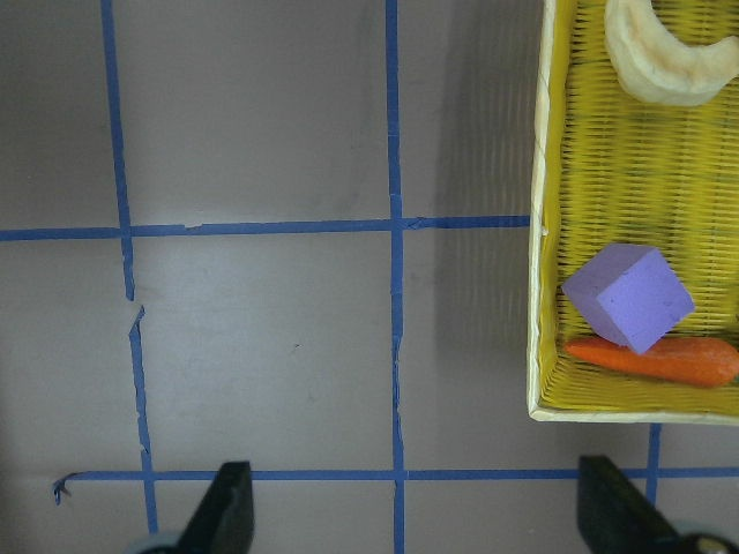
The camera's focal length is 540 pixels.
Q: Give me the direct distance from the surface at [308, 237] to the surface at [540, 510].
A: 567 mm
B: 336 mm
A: B
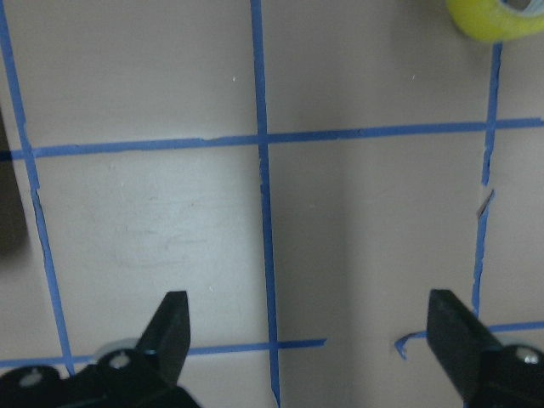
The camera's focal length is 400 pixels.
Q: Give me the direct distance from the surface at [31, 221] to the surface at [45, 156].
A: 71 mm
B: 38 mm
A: A
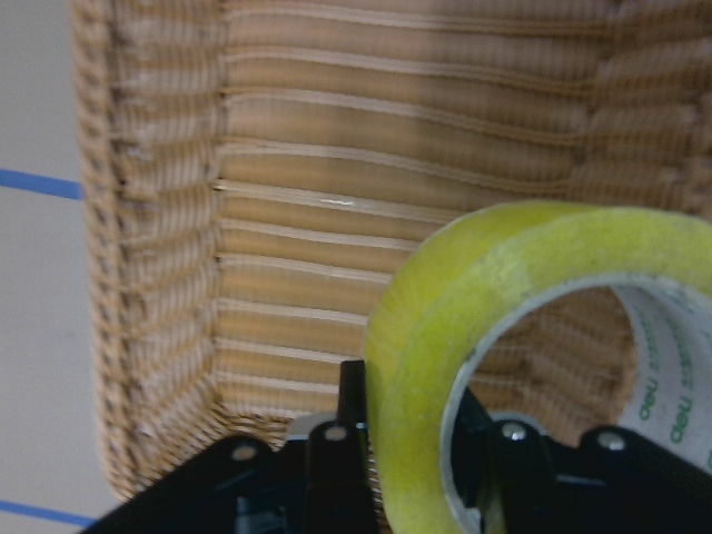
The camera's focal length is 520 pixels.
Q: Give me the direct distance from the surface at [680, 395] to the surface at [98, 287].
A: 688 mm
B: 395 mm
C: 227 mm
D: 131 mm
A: C
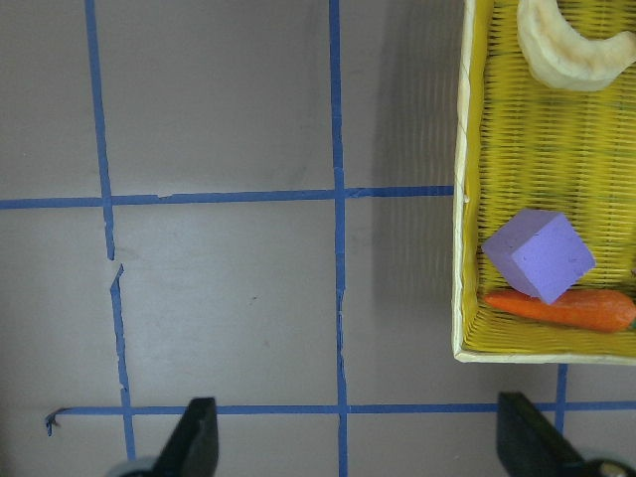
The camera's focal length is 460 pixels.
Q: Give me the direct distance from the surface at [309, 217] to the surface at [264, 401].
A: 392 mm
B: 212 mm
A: B
